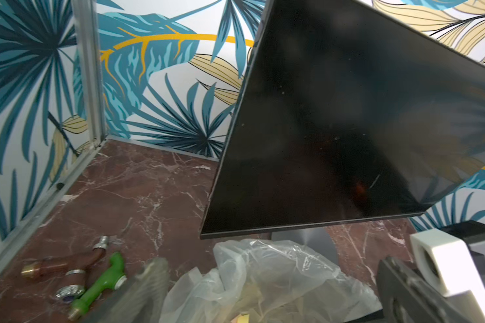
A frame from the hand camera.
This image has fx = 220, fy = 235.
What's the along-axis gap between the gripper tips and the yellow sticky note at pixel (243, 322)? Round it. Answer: ~14 centimetres
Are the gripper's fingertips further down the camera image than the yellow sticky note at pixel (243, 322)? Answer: no
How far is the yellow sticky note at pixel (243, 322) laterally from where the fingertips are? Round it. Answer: 5 centimetres left
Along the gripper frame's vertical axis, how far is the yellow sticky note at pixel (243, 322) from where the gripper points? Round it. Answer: 33 centimetres down
